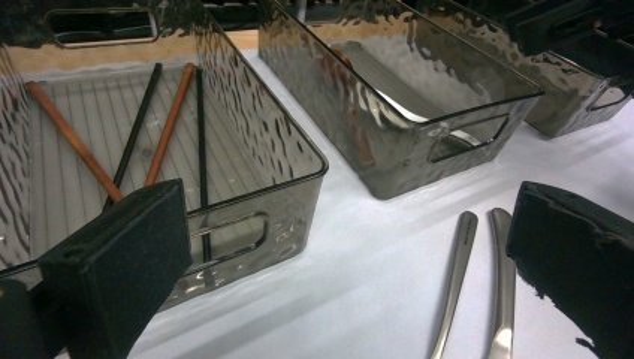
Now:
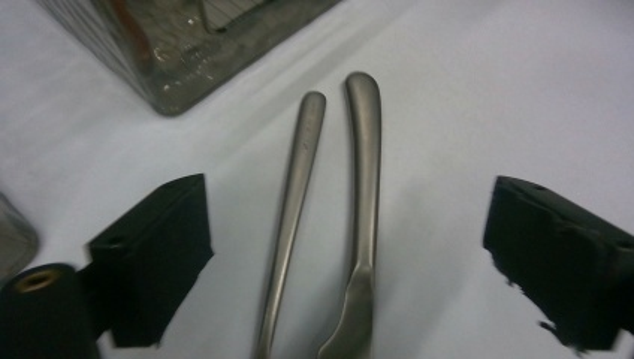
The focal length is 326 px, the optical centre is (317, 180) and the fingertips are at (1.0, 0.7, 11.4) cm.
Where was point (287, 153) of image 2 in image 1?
[451, 243]
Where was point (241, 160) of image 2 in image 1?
[421, 238]
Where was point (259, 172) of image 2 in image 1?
[432, 249]
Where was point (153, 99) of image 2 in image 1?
[370, 185]
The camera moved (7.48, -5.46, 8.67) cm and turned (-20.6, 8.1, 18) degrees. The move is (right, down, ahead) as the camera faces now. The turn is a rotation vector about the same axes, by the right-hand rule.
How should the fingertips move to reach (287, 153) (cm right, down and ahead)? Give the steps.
In image 1: (451, 243)
Lens distortion: small
Corrected for the turn = (451, 243) rotated by (20.6, -8.1, -18) degrees = (396, 90)
Shift in x = 396 - 287 = 109 px
Pixels from centre = 396 - 317 = 79 px
Depth = (focal length * move right - pixels from centre * move ahead) / shift = (326 * 7.48 - 79 * 8.67) / 109 = (2438.48 - 684.93) / 109 = 1753.55 / 109 = 16.1 cm
Right of the camera = (x - centre x) * depth / focal length = (287 - 317) * 16.1 / 326 = -1.5 cm
Down from the camera = (y - centre y) * depth / focal length = (153 - 180) * 16.1 / 326 = -1.3 cm
Offset = (right, down, depth) - fingertips = (-1.5, -1.3, 16.1) - (1.0, 0.7, 11.4) = (-2.5, -2.0, 4.7) cm
Between the fingers? no
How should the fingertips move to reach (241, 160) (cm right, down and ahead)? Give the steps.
In image 1: (421, 238)
Lens distortion: small
Corrected for the turn = (421, 238) rotated by (20.6, -8.1, -18) degrees = (368, 94)
Shift in x = 368 - 241 = 127 px
Pixels from centre = 368 - 317 = 51 px
Depth = (focal length * move right - pixels from centre * move ahead) / shift = (326 * 7.48 - 51 * 8.67) / 127 = (2438.48 - 442.17) / 127 = 1996.31 / 127 = 15.7 cm
Right of the camera = (x - centre x) * depth / focal length = (241 - 317) * 15.7 / 326 = -3.7 cm
Down from the camera = (y - centre y) * depth / focal length = (160 - 180) * 15.7 / 326 = -1.0 cm
Offset = (right, down, depth) - fingertips = (-3.7, -1.0, 15.7) - (1.0, 0.7, 11.4) = (-4.7, -1.7, 4.3) cm
Between the fingers? no
